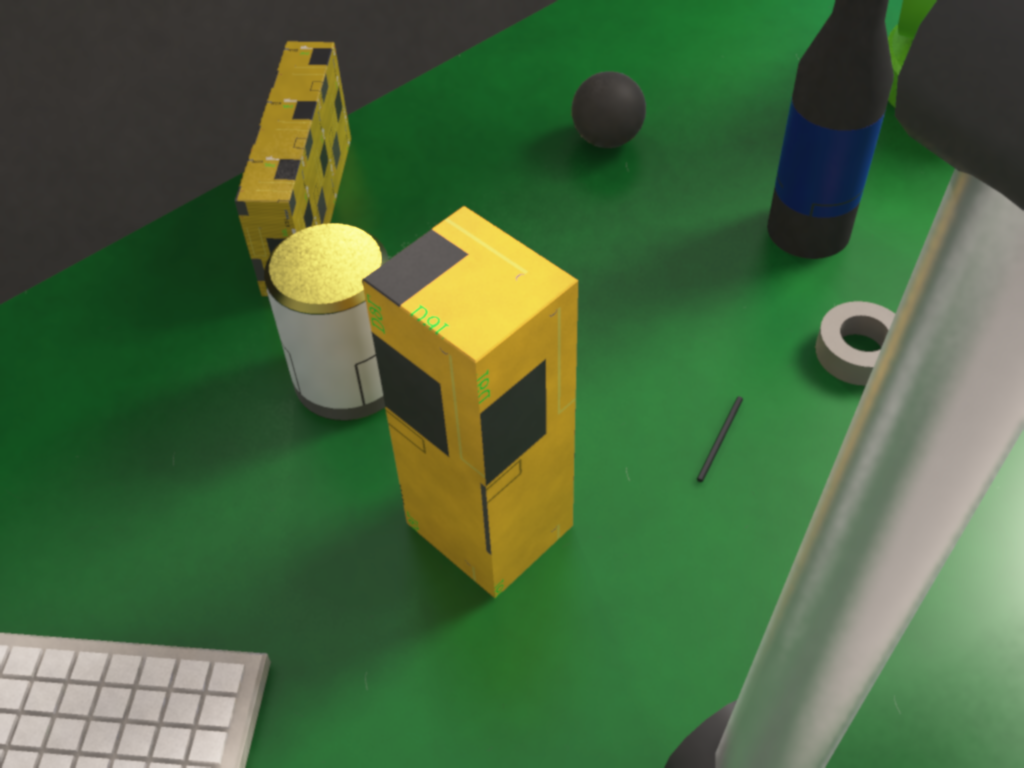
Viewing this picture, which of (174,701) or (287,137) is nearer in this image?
(174,701)

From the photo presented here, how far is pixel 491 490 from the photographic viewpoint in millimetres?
585

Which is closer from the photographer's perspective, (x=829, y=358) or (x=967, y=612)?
(x=967, y=612)

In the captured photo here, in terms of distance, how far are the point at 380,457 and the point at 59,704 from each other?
9.08 inches

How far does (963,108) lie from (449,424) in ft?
1.188

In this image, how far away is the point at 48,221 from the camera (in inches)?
42.20

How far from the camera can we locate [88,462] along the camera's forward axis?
0.737 metres

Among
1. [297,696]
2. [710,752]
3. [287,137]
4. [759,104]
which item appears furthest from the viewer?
[759,104]

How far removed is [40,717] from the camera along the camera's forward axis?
0.613 metres

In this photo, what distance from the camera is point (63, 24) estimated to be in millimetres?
969

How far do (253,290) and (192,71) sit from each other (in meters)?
0.359

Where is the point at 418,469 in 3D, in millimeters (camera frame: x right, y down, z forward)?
(-51, 46, 631)

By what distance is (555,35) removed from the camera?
1.007 meters

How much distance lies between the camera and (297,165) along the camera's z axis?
771 mm

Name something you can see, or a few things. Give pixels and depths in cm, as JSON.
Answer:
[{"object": "ball", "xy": [608, 109], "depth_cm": 86.8}, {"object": "can", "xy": [327, 318], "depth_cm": 67.0}]

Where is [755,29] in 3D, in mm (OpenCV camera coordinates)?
(210, -306, 1004)

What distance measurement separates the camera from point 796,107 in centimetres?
75.3

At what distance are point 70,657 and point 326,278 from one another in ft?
0.829
